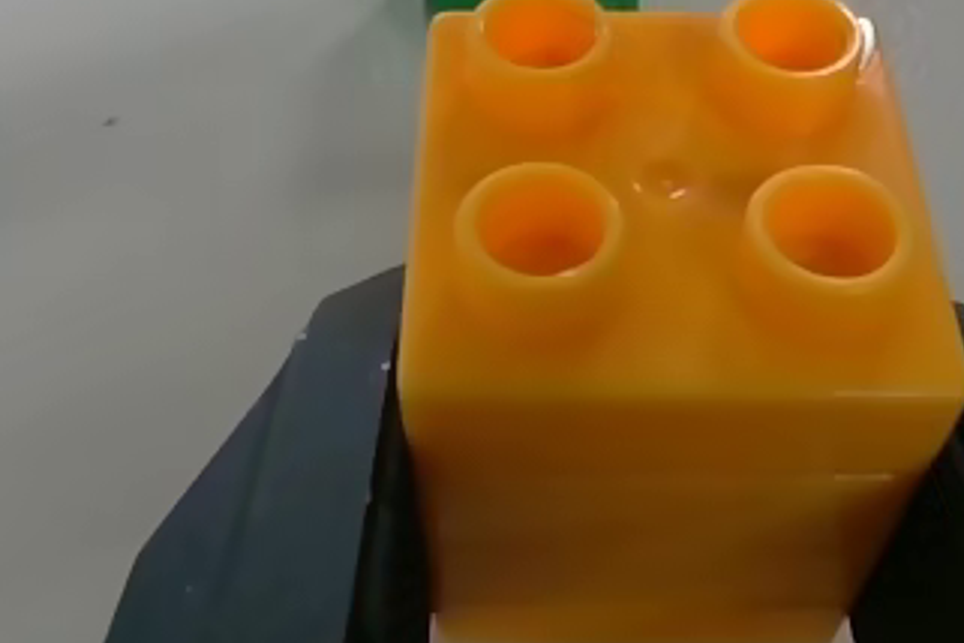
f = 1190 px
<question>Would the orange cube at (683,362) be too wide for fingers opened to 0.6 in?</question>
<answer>Yes</answer>
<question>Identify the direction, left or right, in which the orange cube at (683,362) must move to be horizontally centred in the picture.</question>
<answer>Left</answer>
